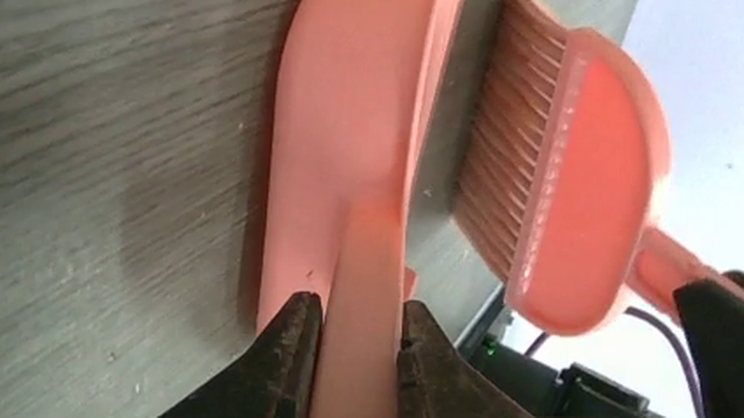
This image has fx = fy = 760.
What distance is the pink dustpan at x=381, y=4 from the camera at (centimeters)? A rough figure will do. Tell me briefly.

About 15 cm.

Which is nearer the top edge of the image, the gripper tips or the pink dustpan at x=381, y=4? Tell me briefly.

The pink dustpan at x=381, y=4 is closer to the top edge than the gripper tips.

